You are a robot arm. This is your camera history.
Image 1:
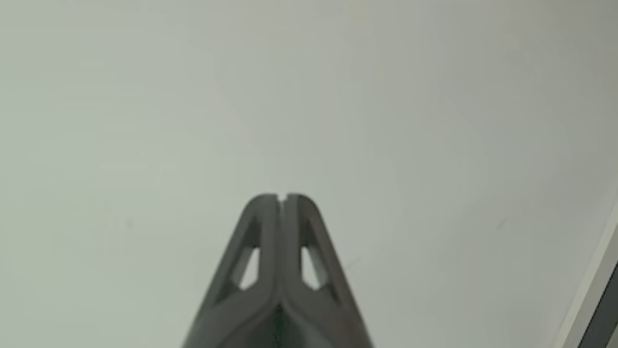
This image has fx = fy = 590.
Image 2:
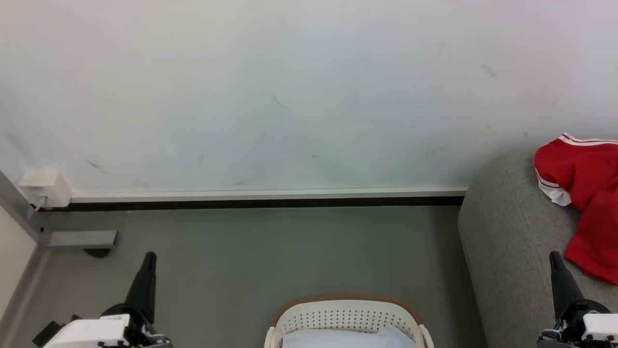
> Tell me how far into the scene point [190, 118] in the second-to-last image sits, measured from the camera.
57.5 cm.
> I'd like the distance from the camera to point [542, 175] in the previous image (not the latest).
63.6 cm.
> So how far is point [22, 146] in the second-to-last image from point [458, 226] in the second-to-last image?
46.7 cm.
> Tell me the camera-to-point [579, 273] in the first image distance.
70.6 cm.
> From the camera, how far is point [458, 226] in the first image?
65.7 cm.
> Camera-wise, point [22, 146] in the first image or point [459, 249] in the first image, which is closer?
Point [22, 146] in the first image.
